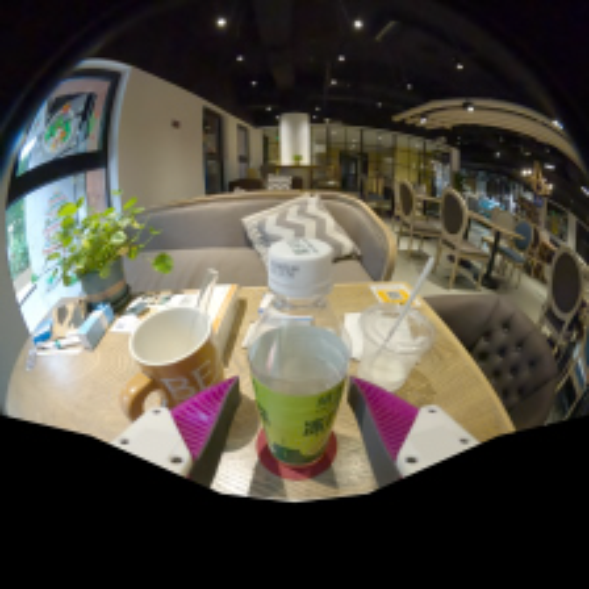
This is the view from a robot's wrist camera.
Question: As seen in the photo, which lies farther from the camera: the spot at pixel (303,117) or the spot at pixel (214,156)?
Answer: The spot at pixel (303,117)

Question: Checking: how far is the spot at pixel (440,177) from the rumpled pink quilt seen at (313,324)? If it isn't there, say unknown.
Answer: unknown

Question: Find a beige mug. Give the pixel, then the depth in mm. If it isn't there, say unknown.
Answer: (177,343), 227 millimeters

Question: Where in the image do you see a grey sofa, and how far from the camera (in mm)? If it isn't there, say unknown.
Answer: (203,230), 1336 millimeters

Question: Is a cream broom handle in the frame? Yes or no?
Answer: No

